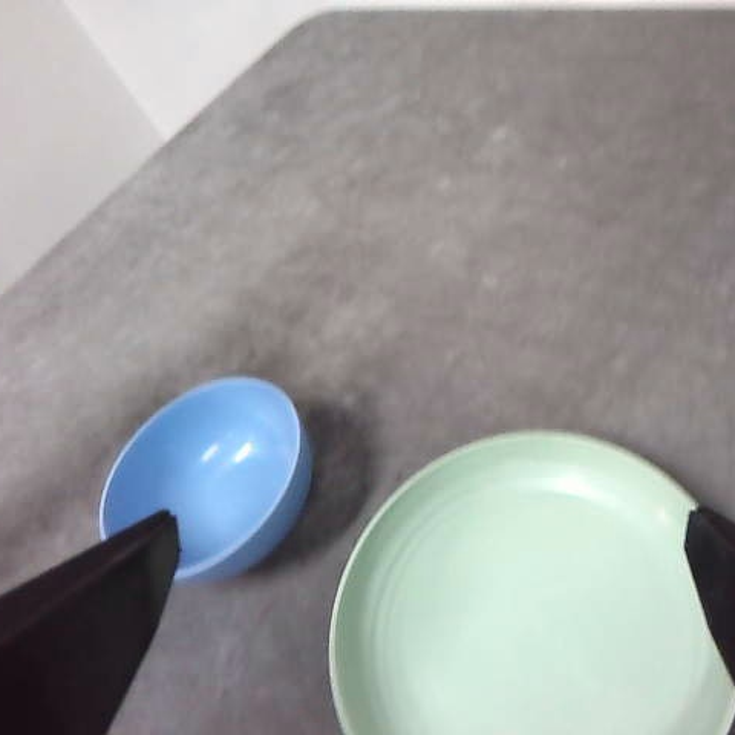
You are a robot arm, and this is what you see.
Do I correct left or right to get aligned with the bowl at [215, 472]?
Left
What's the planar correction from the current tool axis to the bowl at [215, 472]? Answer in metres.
Left 0.150 m and down 0.169 m
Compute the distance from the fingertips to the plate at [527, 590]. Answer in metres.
0.255 m
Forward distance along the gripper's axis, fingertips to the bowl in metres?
0.314 m
